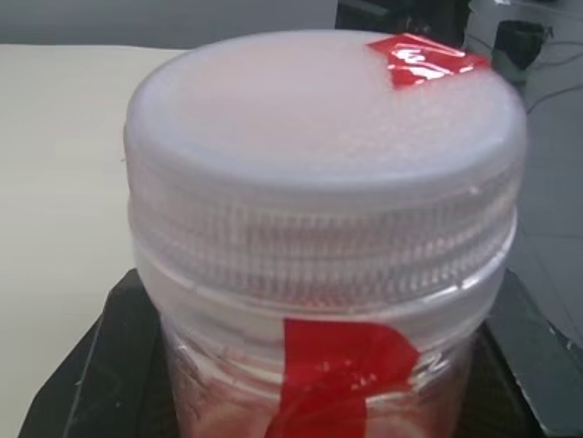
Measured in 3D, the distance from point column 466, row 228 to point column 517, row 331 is 1.6 cm.
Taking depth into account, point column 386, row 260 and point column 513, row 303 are 2.3 cm apart.
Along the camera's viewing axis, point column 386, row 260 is 5.4 cm out.
